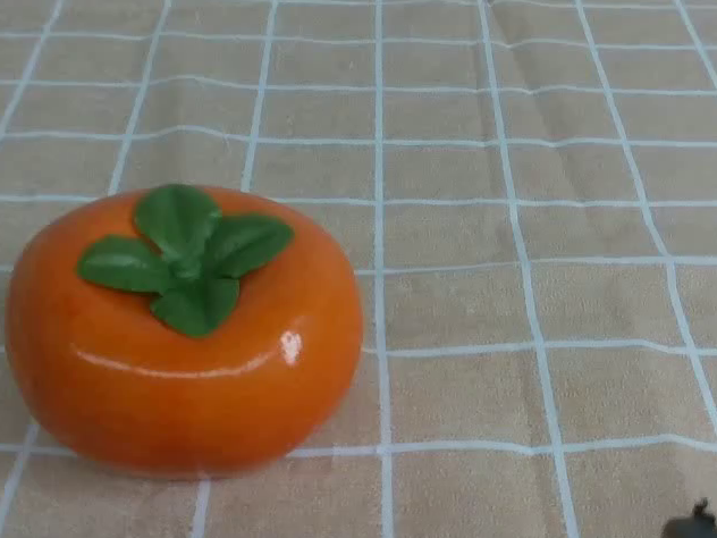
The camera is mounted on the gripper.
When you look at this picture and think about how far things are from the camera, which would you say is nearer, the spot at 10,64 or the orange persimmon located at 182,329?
The orange persimmon located at 182,329
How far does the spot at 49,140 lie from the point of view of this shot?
~40.2 cm
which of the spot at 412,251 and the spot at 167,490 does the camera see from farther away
The spot at 412,251
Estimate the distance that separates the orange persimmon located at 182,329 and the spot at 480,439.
~9.1 cm
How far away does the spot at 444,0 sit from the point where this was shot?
~49.5 cm
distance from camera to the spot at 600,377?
~30.2 cm
